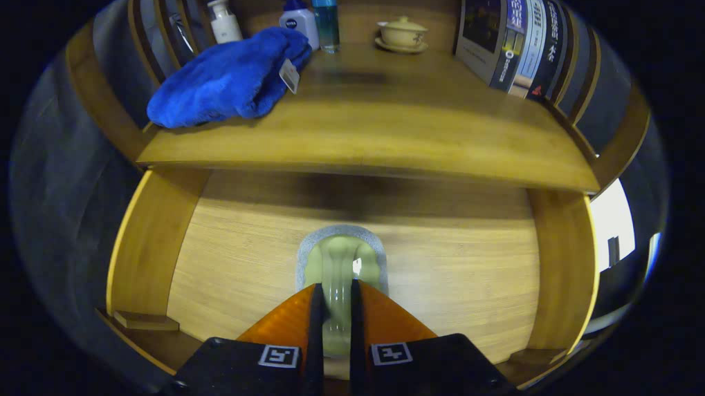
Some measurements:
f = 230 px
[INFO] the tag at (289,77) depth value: 8 in
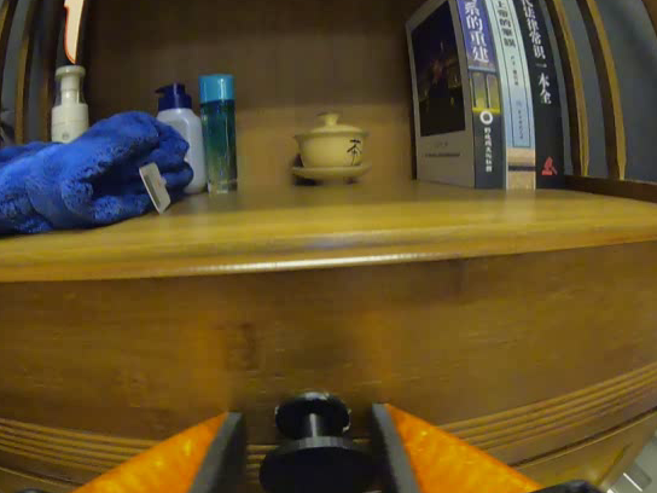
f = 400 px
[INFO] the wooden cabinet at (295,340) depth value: 5 in
